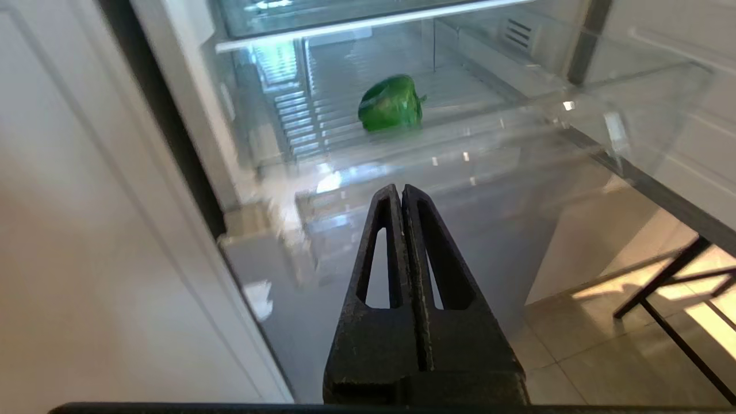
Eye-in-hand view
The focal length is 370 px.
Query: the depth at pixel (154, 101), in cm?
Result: 42.8
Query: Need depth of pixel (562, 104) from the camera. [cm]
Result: 36.6
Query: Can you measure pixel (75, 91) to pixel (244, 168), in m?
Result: 0.195
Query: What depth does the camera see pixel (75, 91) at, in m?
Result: 0.385
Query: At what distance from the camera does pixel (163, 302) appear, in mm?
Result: 602
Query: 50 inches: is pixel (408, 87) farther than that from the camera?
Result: Nope.
